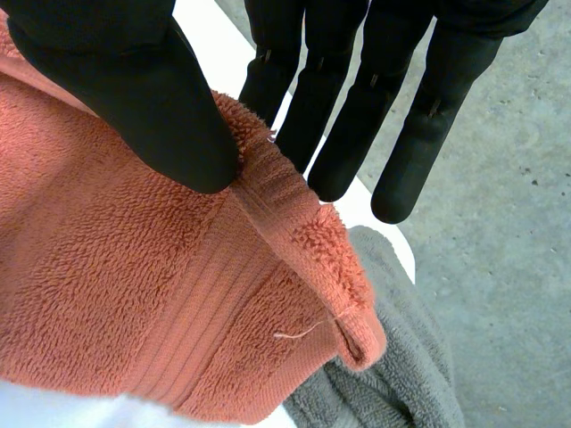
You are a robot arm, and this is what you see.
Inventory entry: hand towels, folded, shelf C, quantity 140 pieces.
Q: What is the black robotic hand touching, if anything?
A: An orange towel
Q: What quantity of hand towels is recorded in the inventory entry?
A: The recorded quantity is 140 pieces.
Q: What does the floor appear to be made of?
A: The floor appears to be made of concrete.
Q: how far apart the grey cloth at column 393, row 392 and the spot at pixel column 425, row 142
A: 0.188 m
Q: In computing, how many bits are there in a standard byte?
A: Eight bits
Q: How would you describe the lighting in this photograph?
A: Bright, with some overexposed white areas
